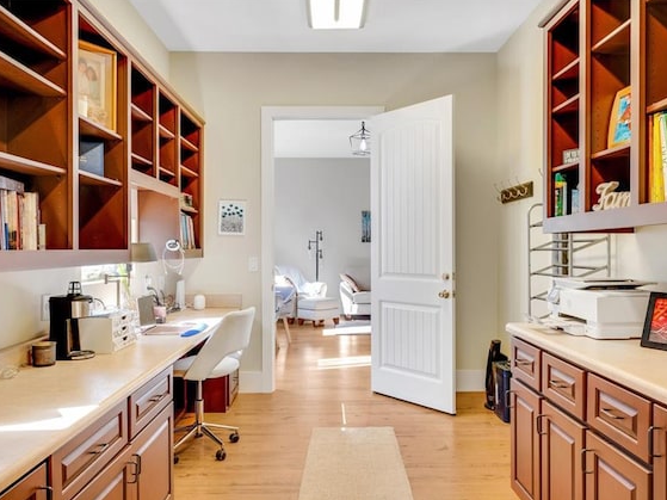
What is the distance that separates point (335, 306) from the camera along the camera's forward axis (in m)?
7.39

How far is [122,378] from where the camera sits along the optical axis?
1685 mm

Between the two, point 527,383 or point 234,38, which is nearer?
point 527,383

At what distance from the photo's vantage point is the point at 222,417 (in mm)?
3401

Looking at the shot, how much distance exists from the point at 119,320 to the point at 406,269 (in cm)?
223

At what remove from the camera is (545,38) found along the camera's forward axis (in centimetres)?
245

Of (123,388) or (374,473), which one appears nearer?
(123,388)

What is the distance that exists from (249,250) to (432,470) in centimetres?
225

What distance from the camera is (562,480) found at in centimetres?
178

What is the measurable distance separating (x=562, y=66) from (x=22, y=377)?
2873 millimetres

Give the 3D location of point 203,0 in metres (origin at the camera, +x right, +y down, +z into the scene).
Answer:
(-0.89, -1.70, 3.13)

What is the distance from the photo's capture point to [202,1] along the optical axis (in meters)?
3.14

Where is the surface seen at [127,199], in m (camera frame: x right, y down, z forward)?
(-1.02, -0.25, 2.28)

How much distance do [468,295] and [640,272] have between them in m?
1.84

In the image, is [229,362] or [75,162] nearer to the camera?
[75,162]

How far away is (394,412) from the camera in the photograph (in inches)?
137

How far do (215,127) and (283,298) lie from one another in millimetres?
3477

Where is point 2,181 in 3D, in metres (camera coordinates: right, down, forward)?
(-1.15, -0.24, 1.60)

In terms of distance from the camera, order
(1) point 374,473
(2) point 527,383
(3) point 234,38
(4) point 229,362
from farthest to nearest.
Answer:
(3) point 234,38
(4) point 229,362
(1) point 374,473
(2) point 527,383

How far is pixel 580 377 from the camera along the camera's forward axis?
1.67 metres

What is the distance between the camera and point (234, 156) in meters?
3.96

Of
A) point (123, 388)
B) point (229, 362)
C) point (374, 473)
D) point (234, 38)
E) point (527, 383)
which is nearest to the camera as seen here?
point (123, 388)

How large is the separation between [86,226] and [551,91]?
2517 mm
